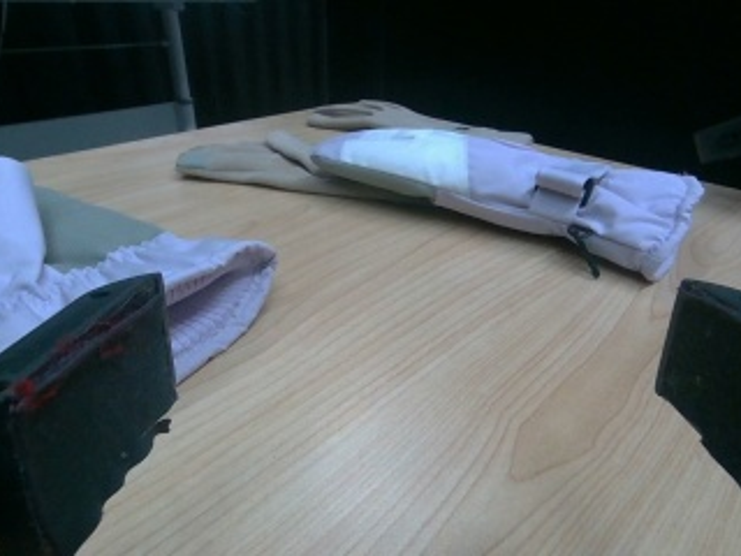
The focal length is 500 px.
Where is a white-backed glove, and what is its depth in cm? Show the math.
Position in the image: (543, 193)
Endpoints: (316, 162), (687, 233)
Size in the image = sqrt((687 - 316)^2 + (233 - 162)^2) = 378 px
True size: about 22.6 cm
Distance from the camera = focal length * true size / size in the image = 500 * 22.6 / 378 = 29.9 cm
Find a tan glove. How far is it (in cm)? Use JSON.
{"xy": [369, 114], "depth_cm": 54.5}
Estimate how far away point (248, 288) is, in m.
0.23
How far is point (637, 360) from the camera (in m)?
0.21
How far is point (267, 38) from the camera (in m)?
1.04
